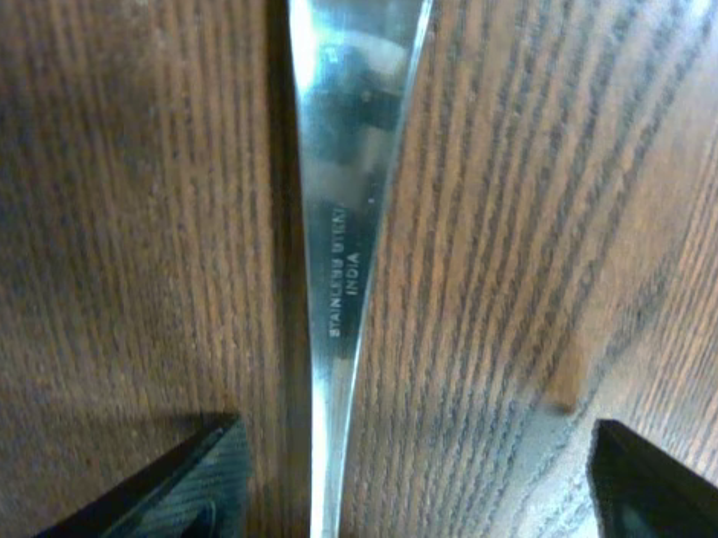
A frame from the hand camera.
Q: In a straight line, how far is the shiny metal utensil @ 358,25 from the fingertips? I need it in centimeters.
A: 7.3 cm
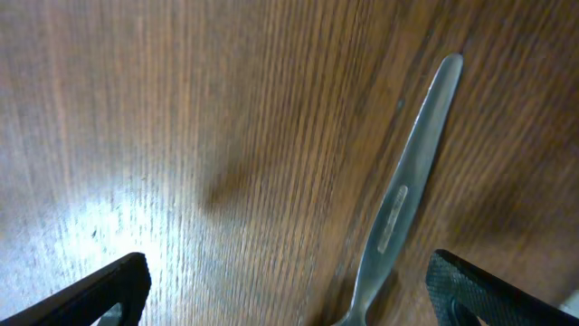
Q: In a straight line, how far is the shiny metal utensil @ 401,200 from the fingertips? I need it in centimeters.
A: 4.2 cm
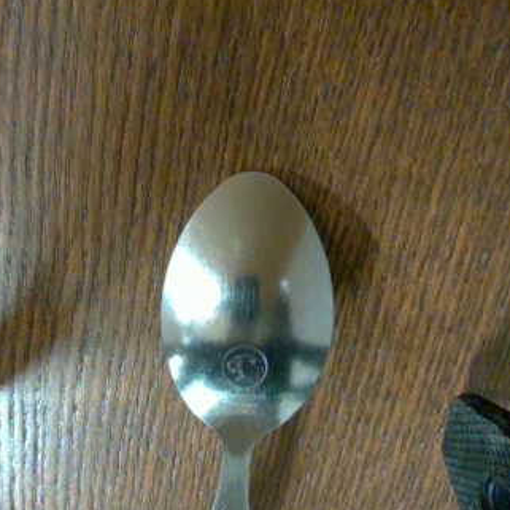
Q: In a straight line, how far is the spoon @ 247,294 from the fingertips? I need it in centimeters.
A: 3.0 cm
